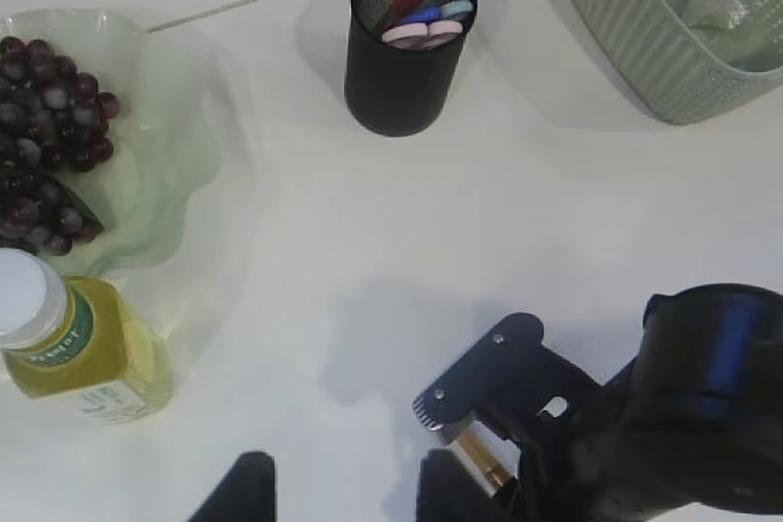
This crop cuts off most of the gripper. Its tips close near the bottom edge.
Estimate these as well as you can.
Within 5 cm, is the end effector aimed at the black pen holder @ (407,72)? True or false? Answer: false
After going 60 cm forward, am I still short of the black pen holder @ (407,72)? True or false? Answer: false
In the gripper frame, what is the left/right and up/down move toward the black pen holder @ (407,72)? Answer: right 4.3 cm; up 5.7 cm
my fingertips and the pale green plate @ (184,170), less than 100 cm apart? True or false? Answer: true
